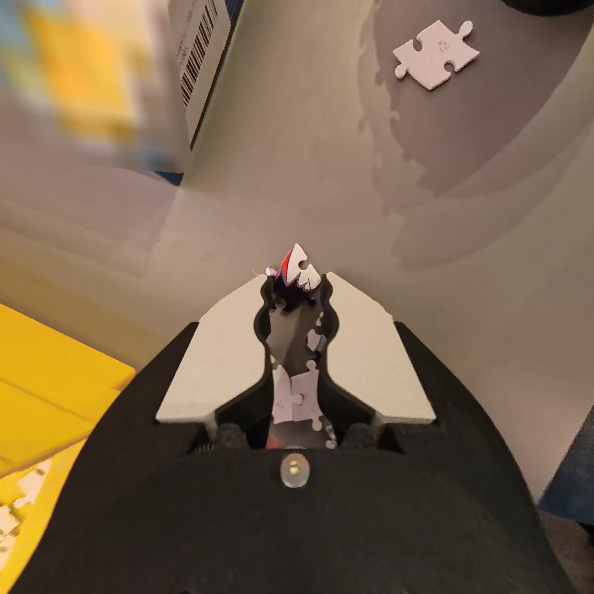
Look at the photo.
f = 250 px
As for the point at column 68, row 290 and the point at column 135, row 389, the farther away is the point at column 68, row 290.
The photo places the point at column 570, row 480 at a depth of 18.8 cm.
From the camera's viewpoint, the farther of the point at column 53, row 493 and the point at column 391, row 133 is the point at column 391, row 133.
Relative to the camera, the point at column 456, row 380 sits at a depth of 7.1 cm.
The depth at the point at column 551, row 185 is 13.9 cm.
